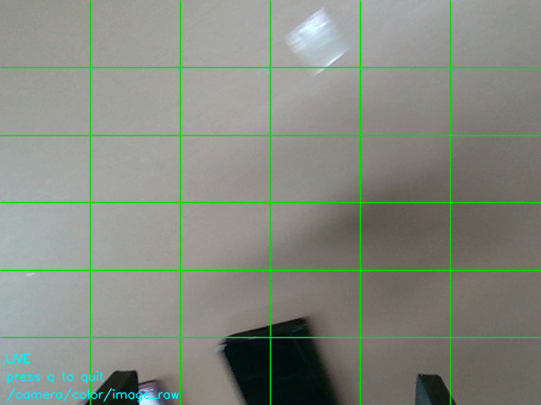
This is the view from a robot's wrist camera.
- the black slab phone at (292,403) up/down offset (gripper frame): down: 0.104 m
